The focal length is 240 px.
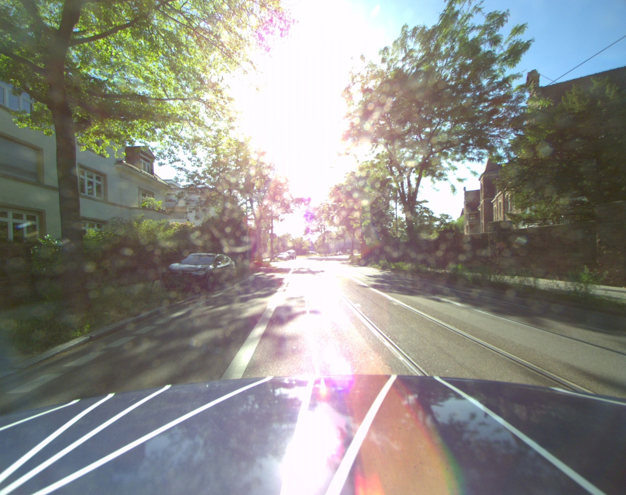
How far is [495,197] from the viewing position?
54.8 metres

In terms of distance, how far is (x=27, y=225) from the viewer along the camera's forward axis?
1185 cm

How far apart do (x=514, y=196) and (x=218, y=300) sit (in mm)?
18732

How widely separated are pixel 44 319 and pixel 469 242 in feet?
61.8

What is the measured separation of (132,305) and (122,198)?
15297mm

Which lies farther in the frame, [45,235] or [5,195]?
[45,235]

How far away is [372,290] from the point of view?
10.3 metres

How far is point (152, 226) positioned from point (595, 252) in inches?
928

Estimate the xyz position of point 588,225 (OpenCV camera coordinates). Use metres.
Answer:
(9.92, -0.77, 8.72)

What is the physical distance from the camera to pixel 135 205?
63.1 feet

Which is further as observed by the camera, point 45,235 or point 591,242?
point 45,235

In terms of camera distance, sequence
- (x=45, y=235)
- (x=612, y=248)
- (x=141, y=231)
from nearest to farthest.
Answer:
(x=612, y=248), (x=45, y=235), (x=141, y=231)

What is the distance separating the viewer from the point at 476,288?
9449 millimetres

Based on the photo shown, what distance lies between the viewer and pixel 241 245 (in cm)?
3336

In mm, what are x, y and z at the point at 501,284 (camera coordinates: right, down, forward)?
(6577, 1289, 8385)

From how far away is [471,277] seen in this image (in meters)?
9.57

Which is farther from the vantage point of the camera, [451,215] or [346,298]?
[451,215]

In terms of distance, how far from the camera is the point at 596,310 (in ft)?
18.9

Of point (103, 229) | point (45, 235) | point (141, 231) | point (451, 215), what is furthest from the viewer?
point (451, 215)

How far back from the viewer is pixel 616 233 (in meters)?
7.91

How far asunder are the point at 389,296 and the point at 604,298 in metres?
5.98

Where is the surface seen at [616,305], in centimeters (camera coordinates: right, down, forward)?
(779, 149, 615)

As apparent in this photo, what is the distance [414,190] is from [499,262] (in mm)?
5854
